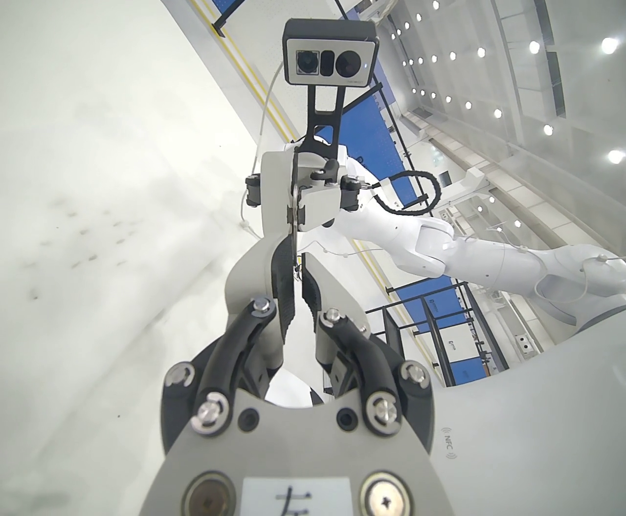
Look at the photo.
If you stretched a string from pixel (459,125) straight to pixel (100,368), how long would it be, in m? Digits only. -> 7.95
Is the gap between the camera and pixel (360,148) smaller than 1 m? (Y/N) -> N
Between pixel (532,318) and pixel (503,157), which is at greater depth? -> pixel (503,157)
Which sits in front relative to the camera, pixel (459,125) or pixel (100,368)? -> pixel (100,368)
What's the range from the camera to pixel (277,45), in m? Digits only. -> 2.27
At what distance from the camera does pixel (473,432) appear, in m? Digits only. -> 0.30
